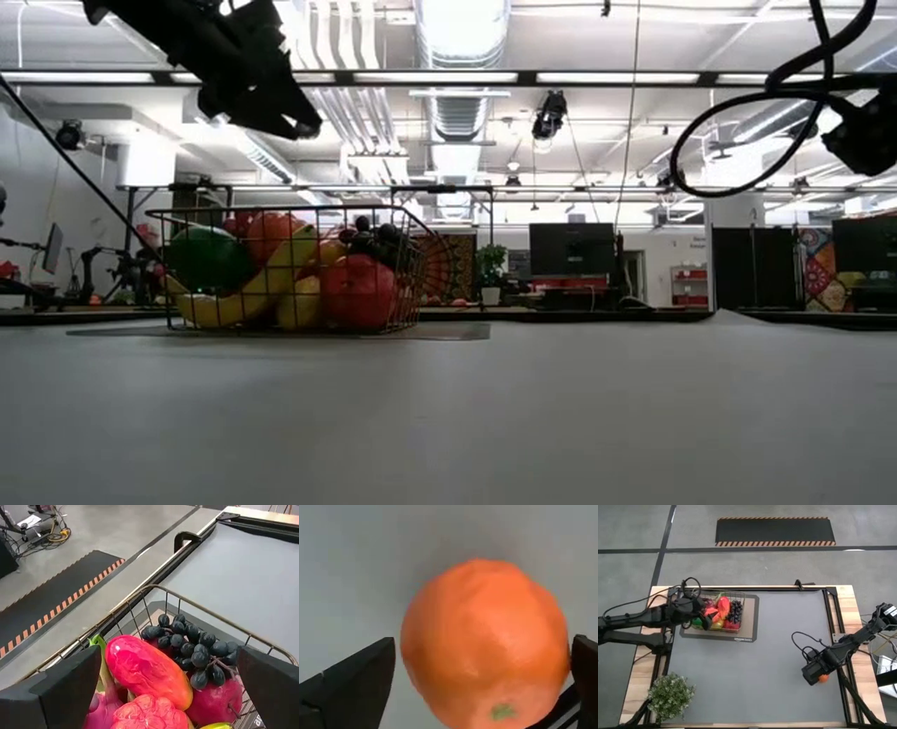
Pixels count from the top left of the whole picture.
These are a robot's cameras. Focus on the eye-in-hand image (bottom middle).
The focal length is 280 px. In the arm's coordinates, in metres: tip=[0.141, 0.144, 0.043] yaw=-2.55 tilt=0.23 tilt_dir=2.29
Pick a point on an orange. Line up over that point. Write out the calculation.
Orange: at (484, 645)
Going straight down, the gripper lands at: (489, 650)
Error right in the picture ≈ -0.004 m
Error up in the picture ≈ 0.019 m
Picture right, in the arm's axes = (cos(yaw), sin(yaw)) = (cos(-2.55), sin(-2.55)) = (-0.830, -0.558)
Picture up, in the arm's axes = (-sin(yaw), cos(yaw)) = (0.558, -0.830)
Move = error right × picture right + error up × picture up = -0.004 × (-0.830, -0.558) + 0.019 × (0.558, -0.830) = (0.014, -0.014) m
New position = tip + move = (0.141, 0.144) + (0.014, -0.014) = (0.155, 0.130) m
Distance to move = √(0.014² + (-0.014)²) = 0.01980 m
Lined up already (within 0.02 m)? 0.01980 < 0.02, so yes
